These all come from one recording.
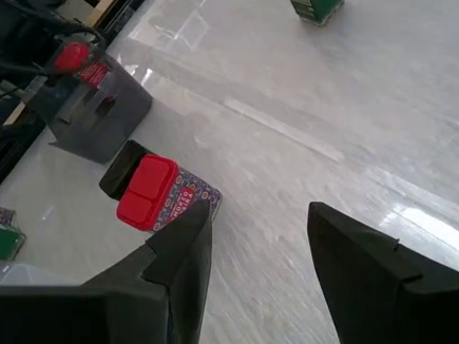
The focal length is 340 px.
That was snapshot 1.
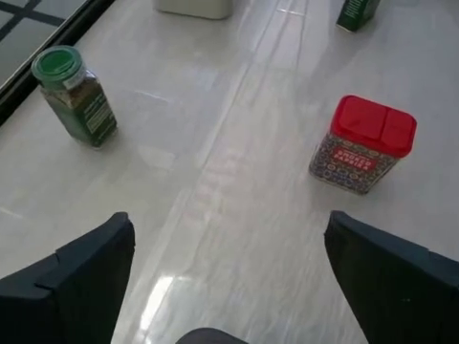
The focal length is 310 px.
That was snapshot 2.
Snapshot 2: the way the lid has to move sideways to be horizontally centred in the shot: left.
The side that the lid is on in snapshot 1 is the left.
